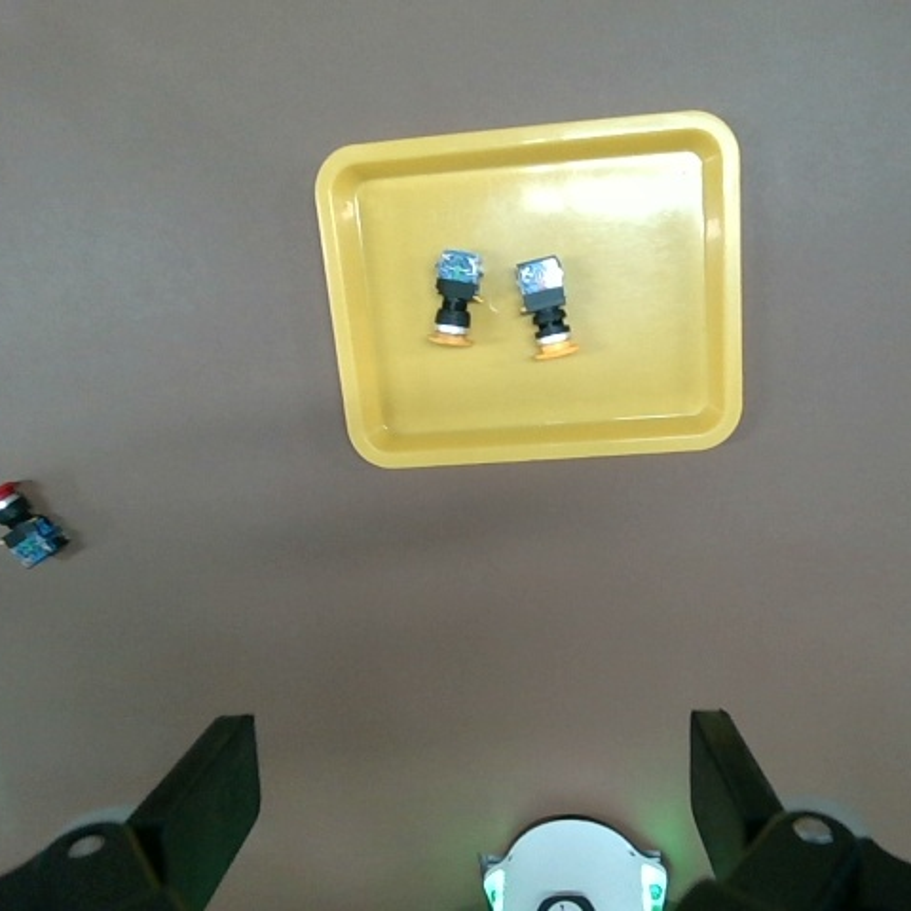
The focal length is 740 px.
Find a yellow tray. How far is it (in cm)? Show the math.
Pixel: (651, 228)
Endpoints: (330, 305), (741, 277)
Span in pixels = sqrt((741 - 330)**2 + (305 - 277)**2) = 412 px
Actual span ~ 33.4 cm
Depth = focal length * actual span / span in pixels = 740 * 33.4 / 412 = 60.0 cm
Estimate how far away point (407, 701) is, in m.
0.727
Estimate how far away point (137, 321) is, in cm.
65.6
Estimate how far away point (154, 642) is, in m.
0.737
